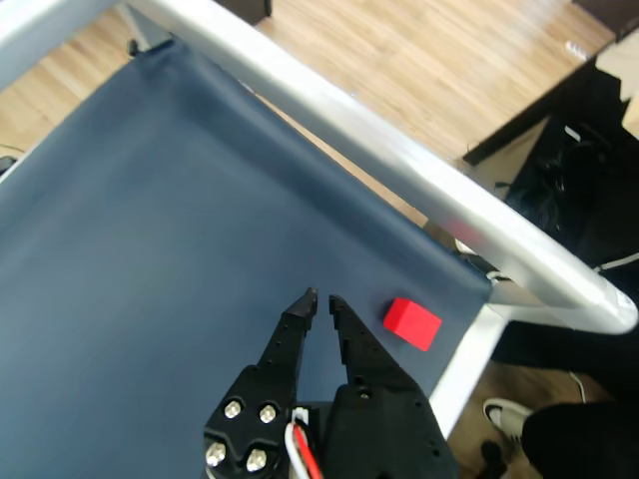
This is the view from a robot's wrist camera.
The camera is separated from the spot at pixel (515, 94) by 1324 mm.
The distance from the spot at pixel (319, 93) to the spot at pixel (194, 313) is 211 mm.
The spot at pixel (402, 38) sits 1314 mm from the camera.
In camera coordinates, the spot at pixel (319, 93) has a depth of 177 mm.
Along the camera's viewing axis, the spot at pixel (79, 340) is 206 mm out.
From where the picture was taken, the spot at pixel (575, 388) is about 1025 mm away.
